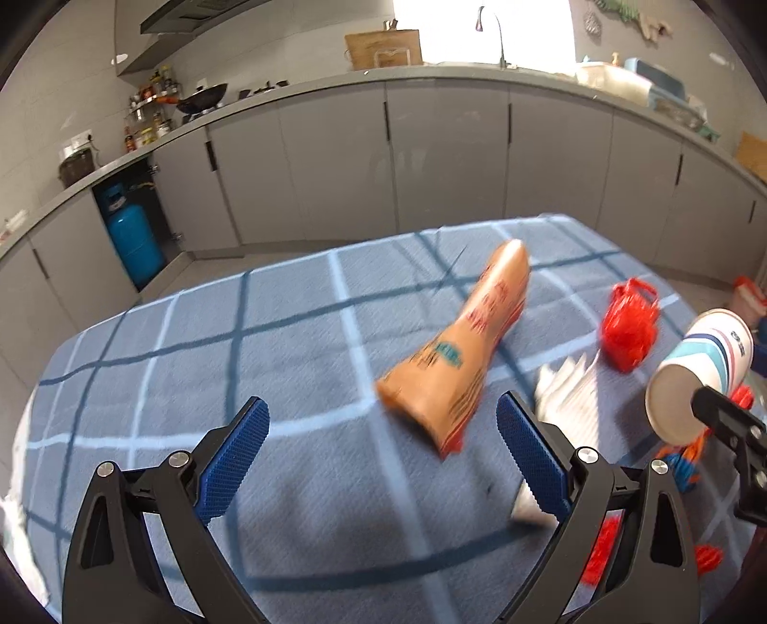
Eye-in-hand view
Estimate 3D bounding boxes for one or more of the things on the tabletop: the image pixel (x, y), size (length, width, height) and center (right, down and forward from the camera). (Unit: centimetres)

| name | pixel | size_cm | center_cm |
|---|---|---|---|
| orange paper bag | [440, 387] | [15.0, 4.8, 5.6] | [6.3, 1.7, 18.3] |

